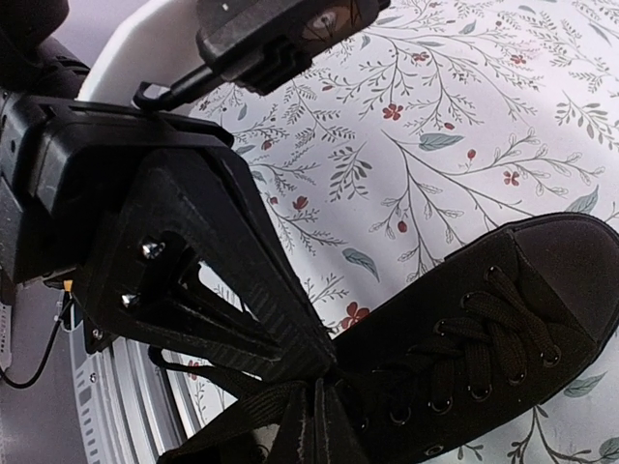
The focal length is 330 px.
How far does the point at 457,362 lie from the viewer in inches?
4.37

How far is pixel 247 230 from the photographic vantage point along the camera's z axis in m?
0.09

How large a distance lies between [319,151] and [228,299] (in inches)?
5.31

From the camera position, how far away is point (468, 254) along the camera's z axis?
148mm

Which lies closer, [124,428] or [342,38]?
[342,38]

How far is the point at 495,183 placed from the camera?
0.609ft

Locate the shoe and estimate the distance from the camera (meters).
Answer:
[484, 338], 0.112 meters

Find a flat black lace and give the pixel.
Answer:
(227, 416)

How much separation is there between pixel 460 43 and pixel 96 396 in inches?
19.10

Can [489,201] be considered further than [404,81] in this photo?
No

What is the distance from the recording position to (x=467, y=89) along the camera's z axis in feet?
0.74

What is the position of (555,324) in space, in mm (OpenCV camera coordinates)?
(98, 38, 103)

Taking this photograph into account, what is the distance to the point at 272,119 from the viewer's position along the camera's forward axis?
0.31 m

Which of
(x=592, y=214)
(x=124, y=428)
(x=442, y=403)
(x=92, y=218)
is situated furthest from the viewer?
(x=124, y=428)

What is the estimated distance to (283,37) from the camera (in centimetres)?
7.7

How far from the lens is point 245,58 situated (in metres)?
0.07

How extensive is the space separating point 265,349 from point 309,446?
0.128 feet

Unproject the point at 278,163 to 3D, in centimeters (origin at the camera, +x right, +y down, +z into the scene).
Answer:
(-2.8, -5.6, 27.5)

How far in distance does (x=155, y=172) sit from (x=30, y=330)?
0.52m
